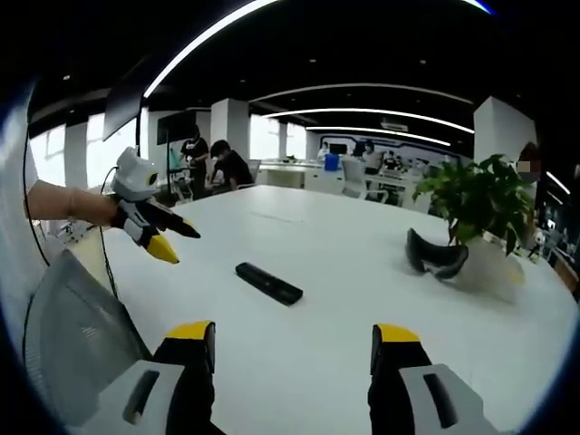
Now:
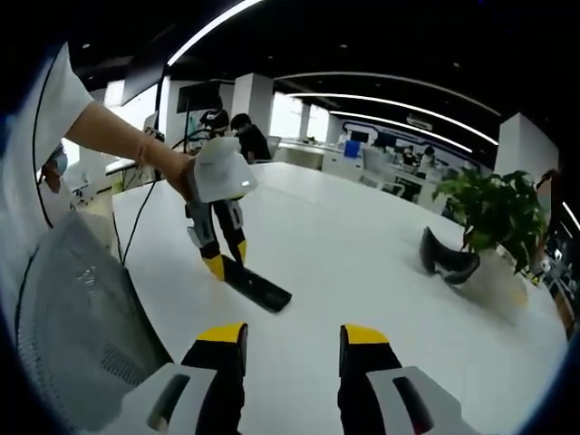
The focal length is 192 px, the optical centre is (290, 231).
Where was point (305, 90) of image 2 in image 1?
[280, 109]
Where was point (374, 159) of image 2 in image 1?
[354, 169]
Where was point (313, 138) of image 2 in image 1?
[292, 156]
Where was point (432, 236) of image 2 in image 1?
[417, 237]
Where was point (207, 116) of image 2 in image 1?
[187, 146]
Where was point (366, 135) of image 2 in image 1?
[344, 146]
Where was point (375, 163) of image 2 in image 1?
[355, 173]
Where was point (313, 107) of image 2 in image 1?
[289, 125]
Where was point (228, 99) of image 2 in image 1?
[206, 126]
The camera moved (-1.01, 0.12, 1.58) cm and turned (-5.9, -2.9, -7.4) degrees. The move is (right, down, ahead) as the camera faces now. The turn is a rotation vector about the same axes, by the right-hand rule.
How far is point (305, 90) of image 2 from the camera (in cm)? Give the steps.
Match in image 1: (280, 109)
Lens distortion: too large to triangulate
Depth by eye ~ 395.9 cm
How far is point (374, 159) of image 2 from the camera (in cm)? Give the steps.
Match in image 1: (354, 169)
Lens distortion: too large to triangulate
Depth by eye ~ 188.4 cm
